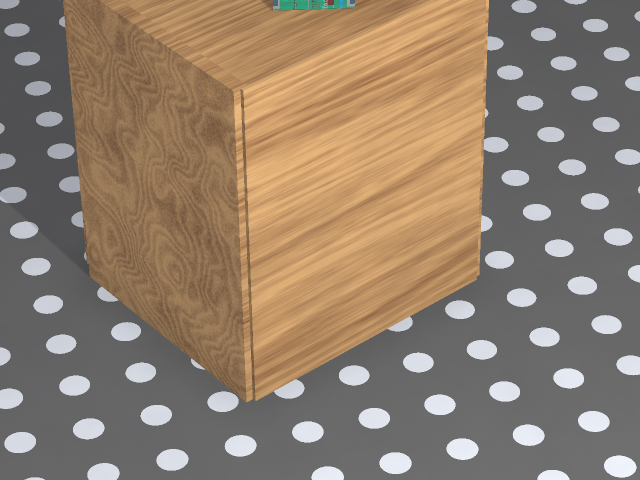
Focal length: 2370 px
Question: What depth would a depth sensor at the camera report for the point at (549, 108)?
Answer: I'd say 2.24 m.

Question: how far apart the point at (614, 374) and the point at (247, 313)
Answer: Approximately 0.31 m.

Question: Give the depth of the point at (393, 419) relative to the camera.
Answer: Roughly 1.89 m from the viewpoint.

